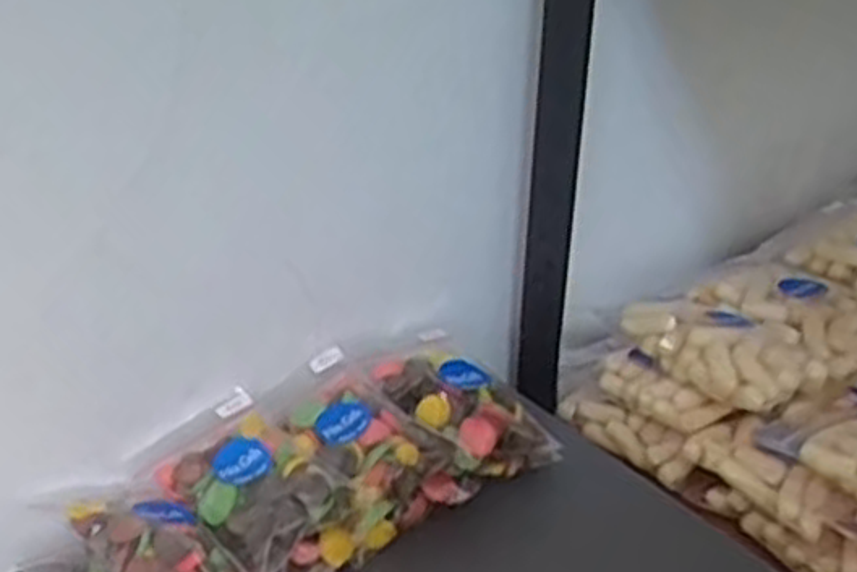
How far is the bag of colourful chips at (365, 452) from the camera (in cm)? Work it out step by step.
Edges: (317, 379), (404, 527)
Actual span ~ 9.2 cm
Span in the image = sqrt((404 - 317)**2 + (527 - 379)**2) = 172 px
Focal length ~ 1050 px
Depth = focal length * actual span / span in the image = 1050 * 9.2 / 172 = 56.2 cm
